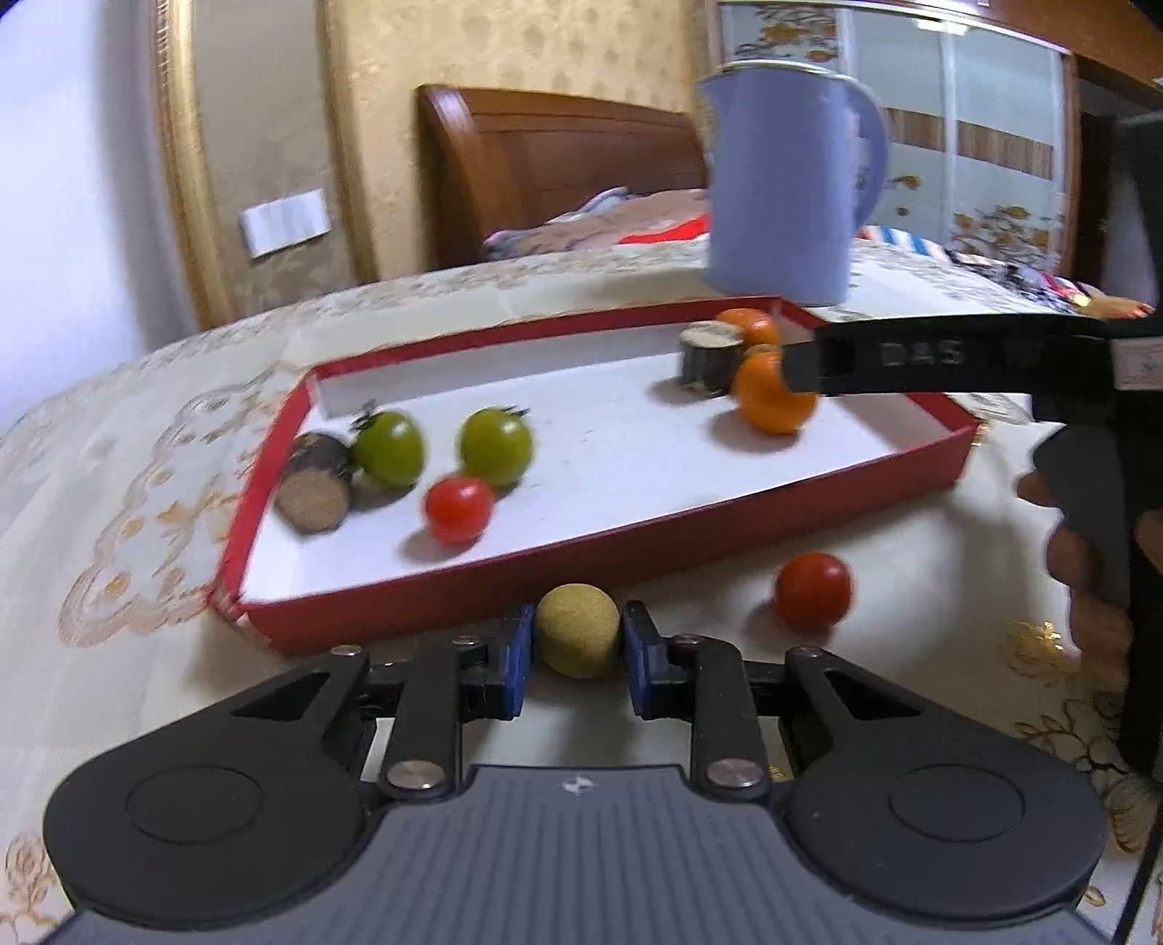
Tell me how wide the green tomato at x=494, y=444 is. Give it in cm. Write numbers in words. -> Three centimetres.
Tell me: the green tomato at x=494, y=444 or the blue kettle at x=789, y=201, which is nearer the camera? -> The green tomato.
